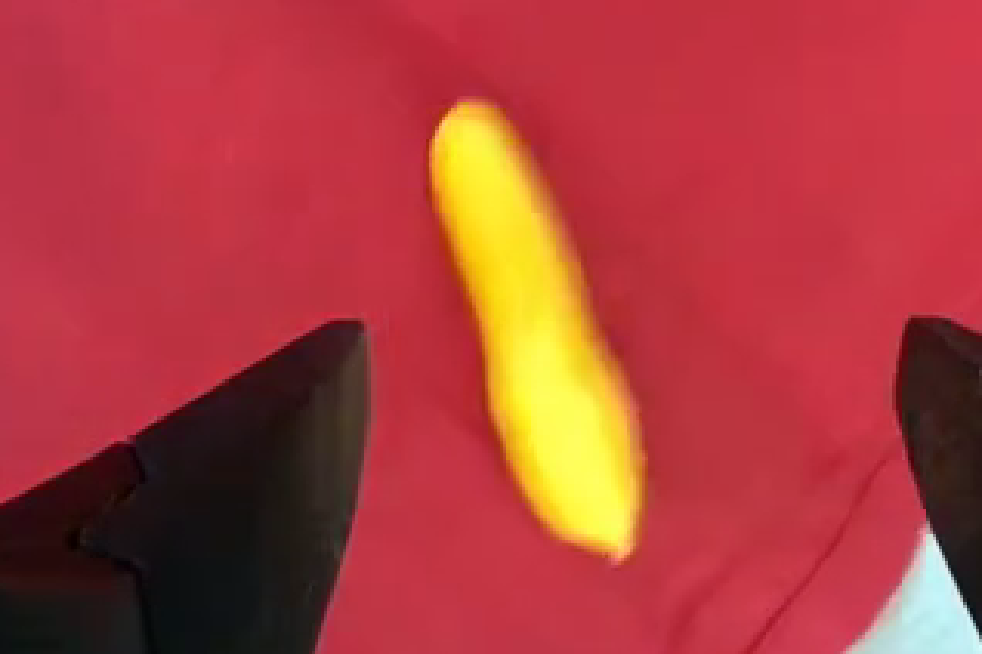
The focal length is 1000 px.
> Work out how long the yellow banana is. Give it in centimetres.
7 centimetres
> How far off is the yellow banana from whoever took this picture in centimetres?
14 centimetres
